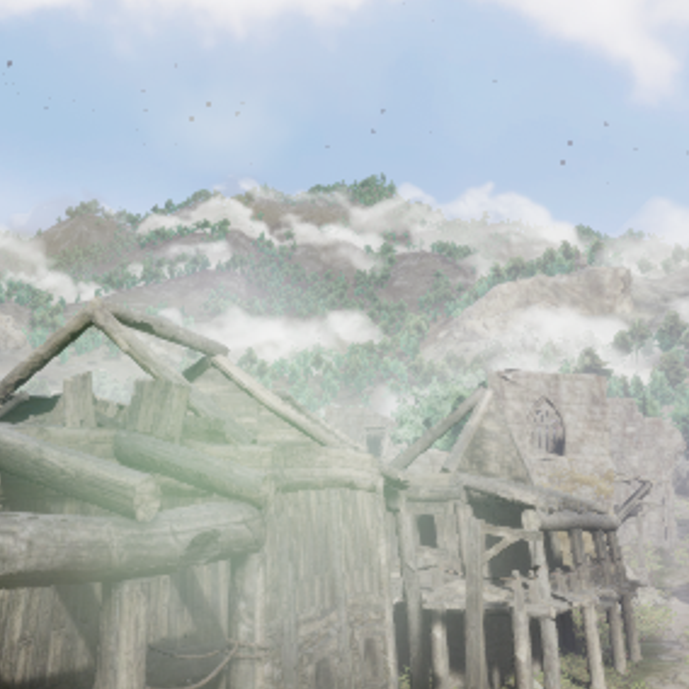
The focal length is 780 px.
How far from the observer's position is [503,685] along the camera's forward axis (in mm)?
26432

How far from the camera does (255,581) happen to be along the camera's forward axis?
9.70 m

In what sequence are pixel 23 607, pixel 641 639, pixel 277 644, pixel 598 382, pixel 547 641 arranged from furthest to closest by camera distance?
pixel 598 382
pixel 641 639
pixel 547 641
pixel 277 644
pixel 23 607

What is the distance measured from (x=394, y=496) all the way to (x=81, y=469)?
13.8m

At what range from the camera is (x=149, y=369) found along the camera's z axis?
1642cm

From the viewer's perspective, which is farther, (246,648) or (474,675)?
(474,675)

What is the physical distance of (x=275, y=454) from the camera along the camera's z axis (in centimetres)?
1554

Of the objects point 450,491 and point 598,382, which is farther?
point 598,382

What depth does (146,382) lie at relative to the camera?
492 inches

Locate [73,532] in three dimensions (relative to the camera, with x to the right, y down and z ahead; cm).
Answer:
(-243, 161, 693)

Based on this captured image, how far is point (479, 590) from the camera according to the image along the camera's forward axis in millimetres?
18213

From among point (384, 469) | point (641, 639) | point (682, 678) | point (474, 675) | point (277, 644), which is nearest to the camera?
point (277, 644)

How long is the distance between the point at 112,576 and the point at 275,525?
24.8 ft

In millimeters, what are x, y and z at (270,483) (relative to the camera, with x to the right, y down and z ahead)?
(-1022, 1657, 10079)

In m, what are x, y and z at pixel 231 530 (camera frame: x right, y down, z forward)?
(-1.37, 2.02, 9.17)

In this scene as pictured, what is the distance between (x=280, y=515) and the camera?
15011 millimetres

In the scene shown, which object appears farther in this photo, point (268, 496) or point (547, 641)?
point (547, 641)

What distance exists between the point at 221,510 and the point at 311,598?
7.34m

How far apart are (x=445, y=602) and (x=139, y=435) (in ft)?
46.0

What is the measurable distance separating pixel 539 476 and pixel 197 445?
3455cm

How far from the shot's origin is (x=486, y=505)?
91.6 ft

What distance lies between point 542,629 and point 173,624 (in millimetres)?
14856

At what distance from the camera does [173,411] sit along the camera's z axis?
485 inches
